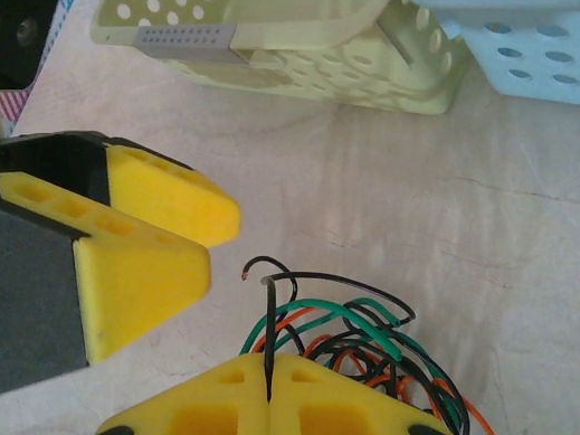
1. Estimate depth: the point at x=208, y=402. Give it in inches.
The point at x=208, y=402 sits 2.8 inches from the camera.
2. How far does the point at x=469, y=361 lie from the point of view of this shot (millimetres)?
From the viewpoint of this photo, the point at x=469, y=361 is 168 millimetres away.
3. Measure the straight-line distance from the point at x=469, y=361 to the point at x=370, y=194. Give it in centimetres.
In the real scene, the point at x=469, y=361 and the point at x=370, y=194 are separated by 8.3 centimetres, point to point.
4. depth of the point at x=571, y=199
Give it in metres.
From the lens, the point at x=571, y=199 is about 0.163 metres away.
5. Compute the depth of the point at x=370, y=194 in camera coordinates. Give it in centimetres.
The point at x=370, y=194 lies at roughly 21.1 centimetres from the camera.
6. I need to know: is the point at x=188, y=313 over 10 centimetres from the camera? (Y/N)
Y
